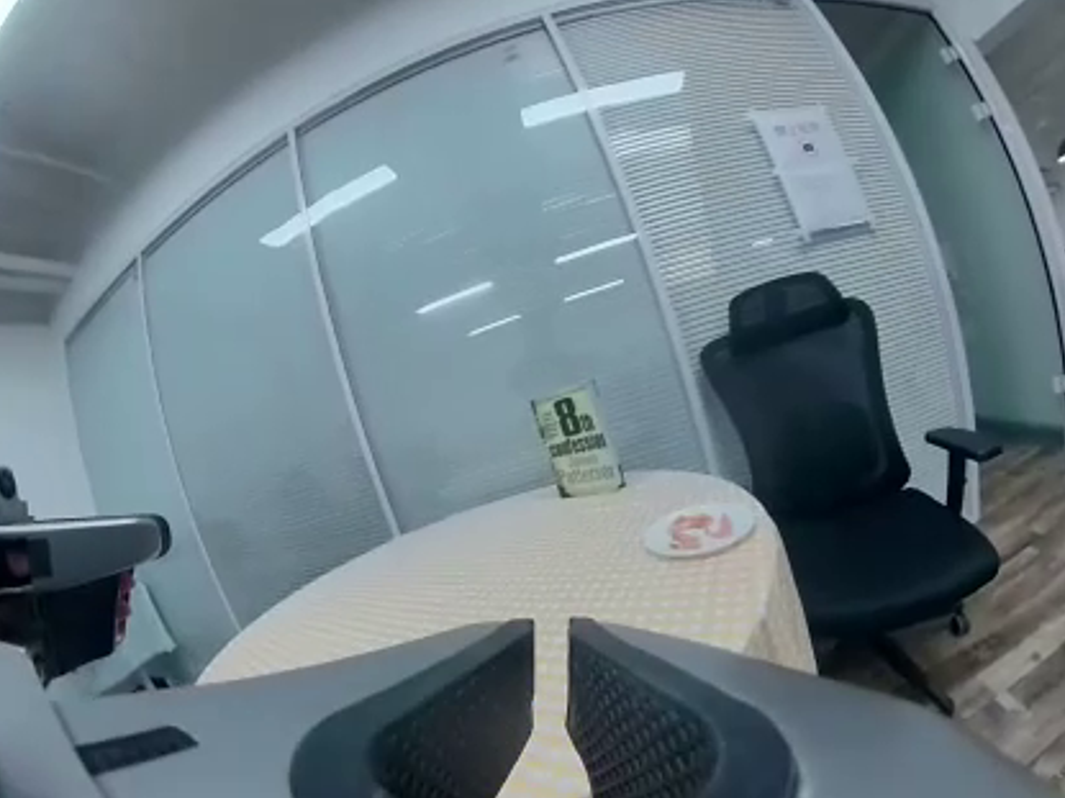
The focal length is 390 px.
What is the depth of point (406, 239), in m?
1.20
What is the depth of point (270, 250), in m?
1.25
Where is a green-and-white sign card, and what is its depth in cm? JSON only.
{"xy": [573, 442], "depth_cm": 88.2}
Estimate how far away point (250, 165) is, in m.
1.22
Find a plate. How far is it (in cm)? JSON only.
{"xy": [701, 534], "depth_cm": 49.3}
